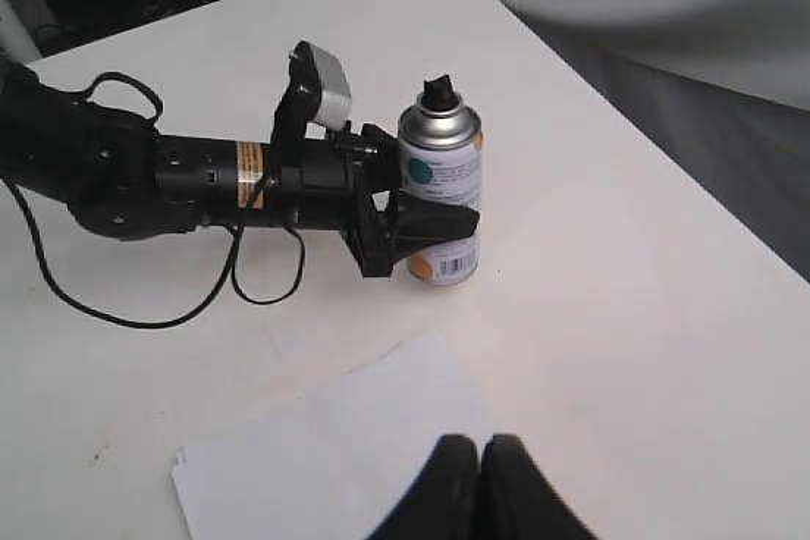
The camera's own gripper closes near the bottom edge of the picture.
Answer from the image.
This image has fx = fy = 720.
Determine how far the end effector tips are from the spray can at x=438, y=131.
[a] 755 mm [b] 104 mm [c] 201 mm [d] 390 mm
[d] 390 mm
